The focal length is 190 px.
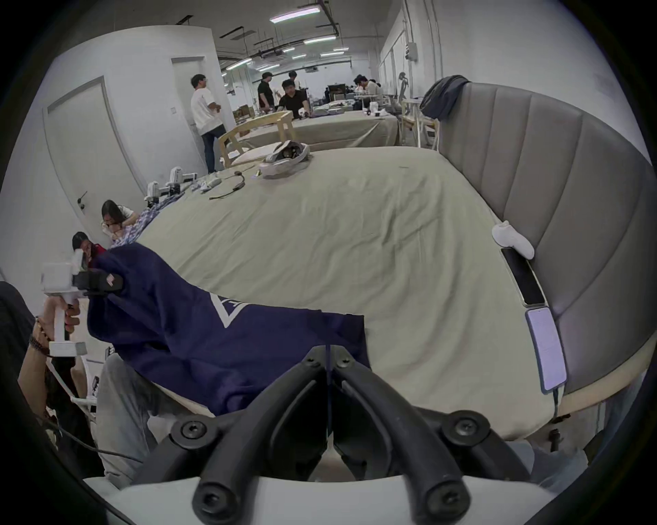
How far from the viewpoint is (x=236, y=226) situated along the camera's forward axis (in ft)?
1.766

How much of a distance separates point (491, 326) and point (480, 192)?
483 millimetres

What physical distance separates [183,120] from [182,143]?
0.395 meters

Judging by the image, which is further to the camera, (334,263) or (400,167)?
(400,167)

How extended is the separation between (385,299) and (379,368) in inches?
4.62

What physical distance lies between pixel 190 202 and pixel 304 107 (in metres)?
2.821

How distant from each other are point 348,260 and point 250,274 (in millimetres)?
213

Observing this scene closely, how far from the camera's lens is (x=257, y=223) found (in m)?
0.529

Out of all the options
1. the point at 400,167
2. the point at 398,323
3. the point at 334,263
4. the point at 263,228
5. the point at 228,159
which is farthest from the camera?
the point at 228,159

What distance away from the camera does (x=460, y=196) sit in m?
0.496

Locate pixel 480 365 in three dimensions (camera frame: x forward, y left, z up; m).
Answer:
(0.208, -0.230, -0.155)

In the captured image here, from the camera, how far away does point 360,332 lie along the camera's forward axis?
280mm

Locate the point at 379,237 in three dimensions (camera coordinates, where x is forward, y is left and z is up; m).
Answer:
(0.418, -0.114, 0.058)

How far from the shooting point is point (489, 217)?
1.367 ft

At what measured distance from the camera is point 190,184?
1091 mm

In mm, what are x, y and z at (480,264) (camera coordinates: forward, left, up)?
(327, -319, -1)

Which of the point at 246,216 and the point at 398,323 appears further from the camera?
the point at 246,216

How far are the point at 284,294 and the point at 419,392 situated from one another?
0.915 feet

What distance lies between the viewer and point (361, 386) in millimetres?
68

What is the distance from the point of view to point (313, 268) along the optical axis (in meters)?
0.386

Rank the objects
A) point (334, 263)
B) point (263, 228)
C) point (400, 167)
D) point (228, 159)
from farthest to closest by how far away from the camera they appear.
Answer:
point (228, 159) → point (400, 167) → point (263, 228) → point (334, 263)

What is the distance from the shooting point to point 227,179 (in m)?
0.910

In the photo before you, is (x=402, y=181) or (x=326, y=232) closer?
(x=326, y=232)
